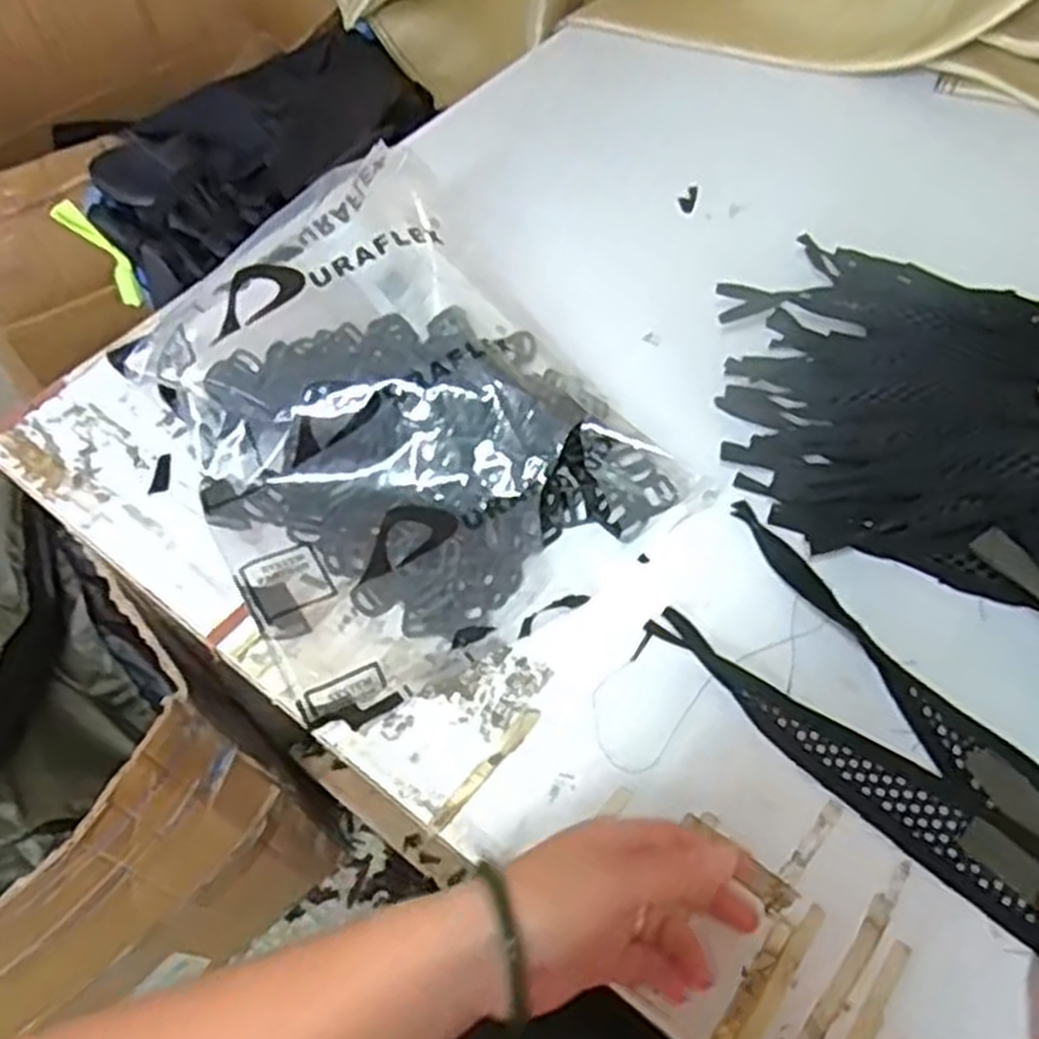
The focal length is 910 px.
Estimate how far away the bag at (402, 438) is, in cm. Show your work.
Edges: (211, 277), (526, 637)
Actual size ≈ 31.1 cm
Size in the image = √((526 − 211)² + (637 − 277)²) = 478 px
Distance = focal length × actual size / size in the image = 910 × 31.1 / 478 = 59.2 cm
